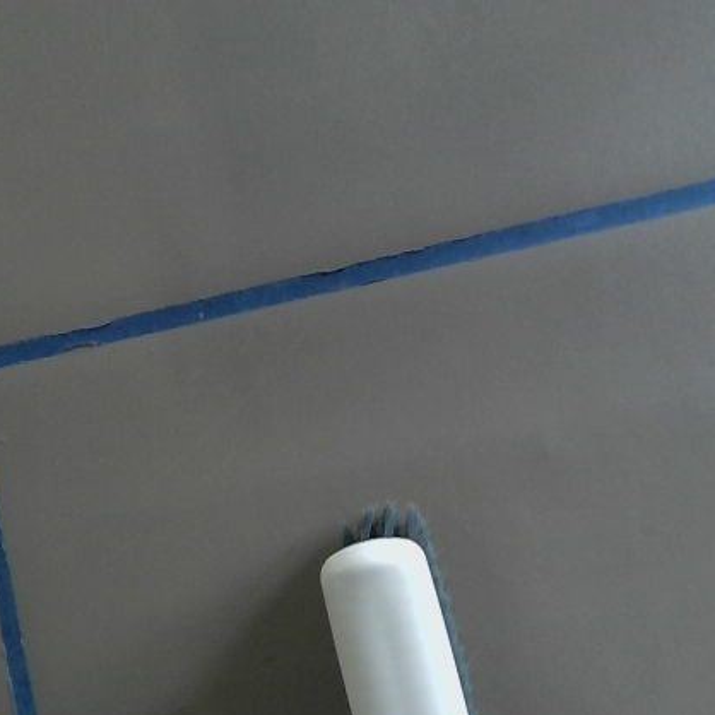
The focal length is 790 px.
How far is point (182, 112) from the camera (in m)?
0.34
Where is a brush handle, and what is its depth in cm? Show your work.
Pixel: (401, 676)
Edges: (350, 700), (458, 673)
Size in the image = √((458 - 350)² + (700 - 673)²) = 111 px
True size ≈ 3.9 cm
Distance from the camera = focal length × true size / size in the image = 790 × 3.9 / 111 = 27.8 cm
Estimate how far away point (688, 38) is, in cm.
31.9
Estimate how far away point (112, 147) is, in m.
0.35
